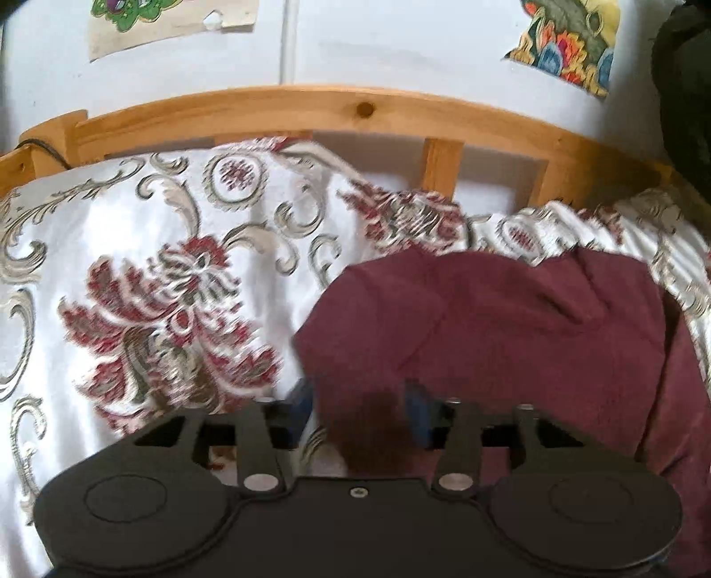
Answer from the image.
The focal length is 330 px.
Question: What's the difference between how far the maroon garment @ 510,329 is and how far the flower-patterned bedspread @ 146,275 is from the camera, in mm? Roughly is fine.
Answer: 63mm

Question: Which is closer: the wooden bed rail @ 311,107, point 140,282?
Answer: point 140,282

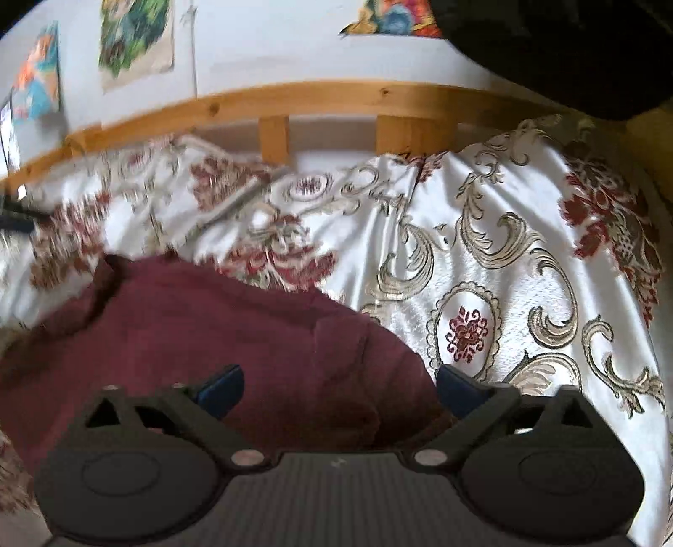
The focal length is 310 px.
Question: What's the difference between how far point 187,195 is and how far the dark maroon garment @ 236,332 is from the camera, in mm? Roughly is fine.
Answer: 201mm

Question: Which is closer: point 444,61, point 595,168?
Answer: point 595,168

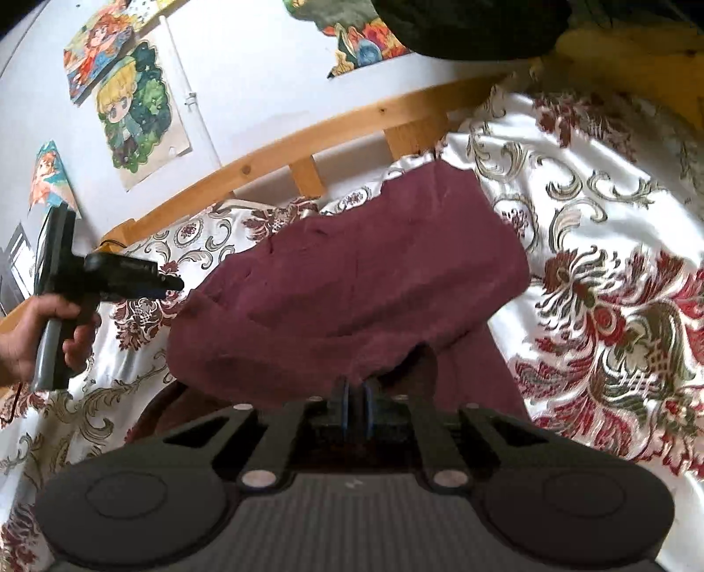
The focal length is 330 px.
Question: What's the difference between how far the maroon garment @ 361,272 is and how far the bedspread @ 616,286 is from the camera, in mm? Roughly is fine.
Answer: 180mm

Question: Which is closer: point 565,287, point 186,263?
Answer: point 565,287

